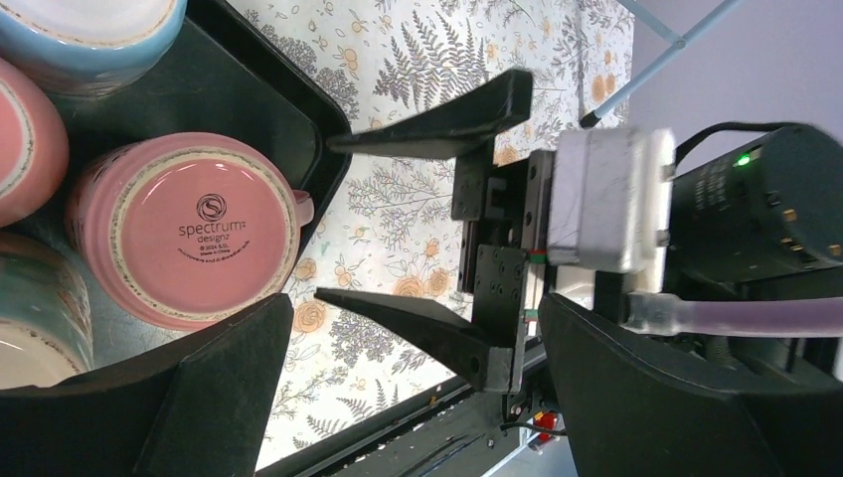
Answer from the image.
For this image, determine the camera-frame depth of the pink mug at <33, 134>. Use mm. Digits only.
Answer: 150
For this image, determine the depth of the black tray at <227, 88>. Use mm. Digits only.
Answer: 285
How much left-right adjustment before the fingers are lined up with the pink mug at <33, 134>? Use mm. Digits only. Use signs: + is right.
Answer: -136
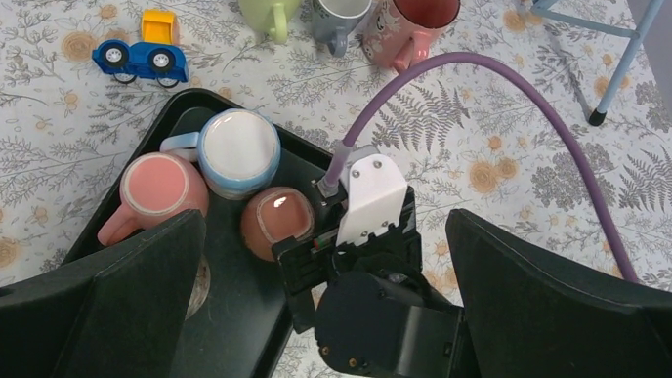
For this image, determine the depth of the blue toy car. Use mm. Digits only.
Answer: 453
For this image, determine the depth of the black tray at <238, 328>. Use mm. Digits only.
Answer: 459
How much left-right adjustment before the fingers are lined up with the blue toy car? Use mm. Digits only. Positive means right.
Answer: -201
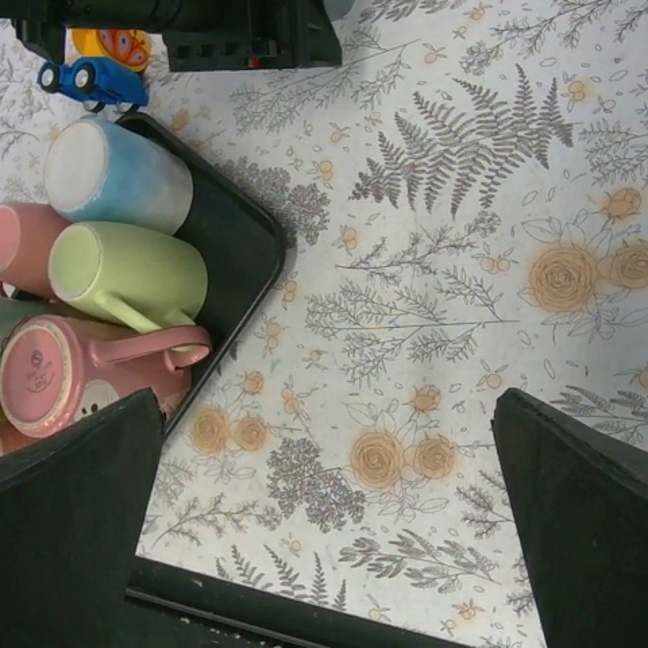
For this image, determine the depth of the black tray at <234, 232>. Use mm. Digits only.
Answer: 482
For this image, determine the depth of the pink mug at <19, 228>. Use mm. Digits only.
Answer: 449
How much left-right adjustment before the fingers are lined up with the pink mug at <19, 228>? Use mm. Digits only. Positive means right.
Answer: -239
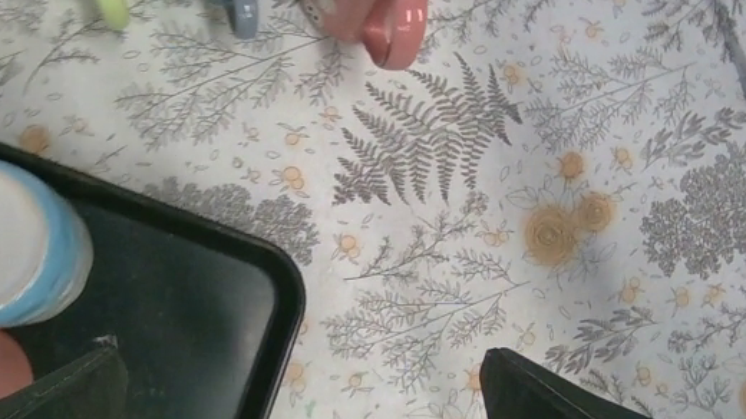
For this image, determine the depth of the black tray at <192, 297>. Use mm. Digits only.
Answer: 400
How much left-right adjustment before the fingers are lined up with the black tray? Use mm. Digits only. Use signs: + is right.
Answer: -78
